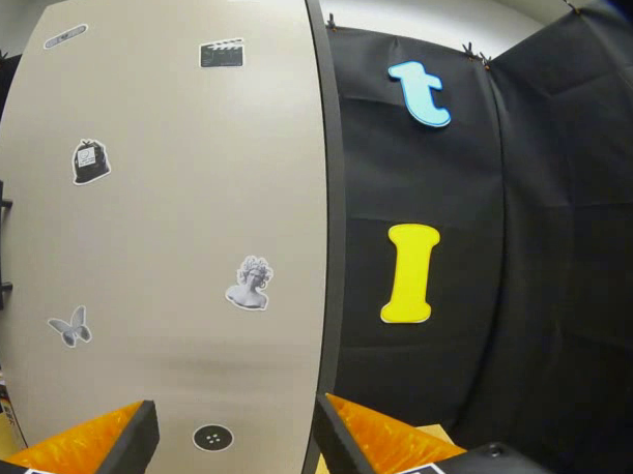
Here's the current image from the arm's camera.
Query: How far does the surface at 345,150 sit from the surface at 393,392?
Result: roughly 31.1 in
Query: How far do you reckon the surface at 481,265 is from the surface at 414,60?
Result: Around 30.6 in.
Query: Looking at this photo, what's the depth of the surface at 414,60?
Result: Maybe 38.0 in.
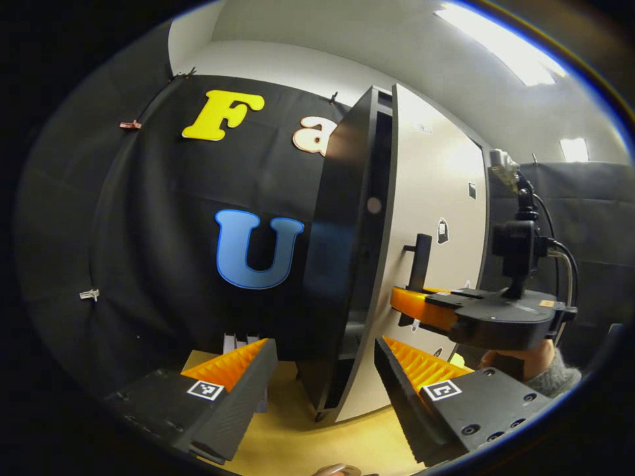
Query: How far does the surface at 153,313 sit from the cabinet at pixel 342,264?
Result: roughly 28.1 in
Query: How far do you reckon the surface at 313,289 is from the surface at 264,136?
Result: Around 26.4 in.
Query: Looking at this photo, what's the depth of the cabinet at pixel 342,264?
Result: Maybe 14.1 in.
